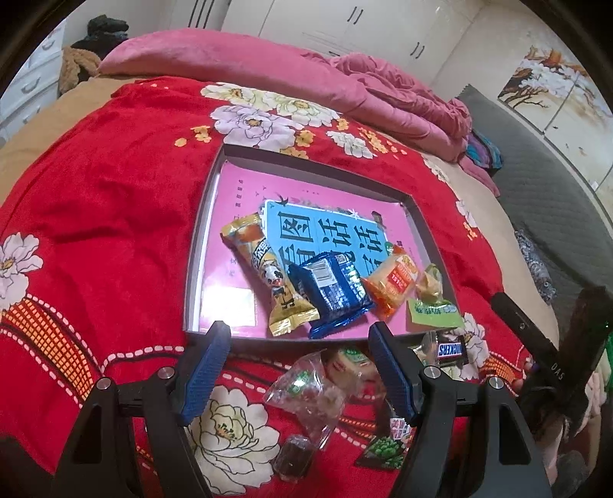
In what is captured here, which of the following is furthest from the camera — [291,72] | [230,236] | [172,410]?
[291,72]

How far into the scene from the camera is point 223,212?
0.23 meters

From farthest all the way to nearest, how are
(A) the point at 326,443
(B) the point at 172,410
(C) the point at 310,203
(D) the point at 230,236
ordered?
1. (C) the point at 310,203
2. (D) the point at 230,236
3. (A) the point at 326,443
4. (B) the point at 172,410

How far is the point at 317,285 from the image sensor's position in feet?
0.66

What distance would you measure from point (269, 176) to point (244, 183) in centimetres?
4.0

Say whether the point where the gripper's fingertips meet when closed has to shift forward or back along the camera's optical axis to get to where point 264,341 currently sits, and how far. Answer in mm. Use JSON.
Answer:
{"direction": "forward", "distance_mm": 24}

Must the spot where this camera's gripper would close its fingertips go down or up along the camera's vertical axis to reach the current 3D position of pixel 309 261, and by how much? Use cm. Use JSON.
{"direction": "up", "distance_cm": 3.6}

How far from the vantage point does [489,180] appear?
1113 mm

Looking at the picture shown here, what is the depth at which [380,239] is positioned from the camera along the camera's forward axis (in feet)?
1.01

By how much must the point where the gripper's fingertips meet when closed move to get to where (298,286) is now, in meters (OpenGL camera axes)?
(-0.003, 0.014, -0.075)

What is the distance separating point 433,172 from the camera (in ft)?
1.71

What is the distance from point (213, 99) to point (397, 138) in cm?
61.8

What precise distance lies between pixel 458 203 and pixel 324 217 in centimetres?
44.2

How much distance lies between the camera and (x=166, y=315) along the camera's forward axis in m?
0.16

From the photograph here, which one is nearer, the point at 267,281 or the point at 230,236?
the point at 267,281

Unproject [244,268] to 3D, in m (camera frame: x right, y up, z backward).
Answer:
(-0.052, -0.005, -0.211)

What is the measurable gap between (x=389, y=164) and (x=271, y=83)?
348 mm

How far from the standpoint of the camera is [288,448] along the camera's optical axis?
0.13m

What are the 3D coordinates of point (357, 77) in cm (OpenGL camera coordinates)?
(20.0, 66.6, -63.9)

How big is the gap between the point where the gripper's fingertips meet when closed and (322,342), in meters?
0.05

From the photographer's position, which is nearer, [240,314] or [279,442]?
[279,442]

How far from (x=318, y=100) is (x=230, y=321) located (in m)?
0.59

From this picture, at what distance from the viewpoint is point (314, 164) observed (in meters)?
0.30

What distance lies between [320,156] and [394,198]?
0.462ft

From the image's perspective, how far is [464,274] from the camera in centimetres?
35.4

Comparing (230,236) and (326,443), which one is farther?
(230,236)

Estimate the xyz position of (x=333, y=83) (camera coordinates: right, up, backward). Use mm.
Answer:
(91, 512, -529)
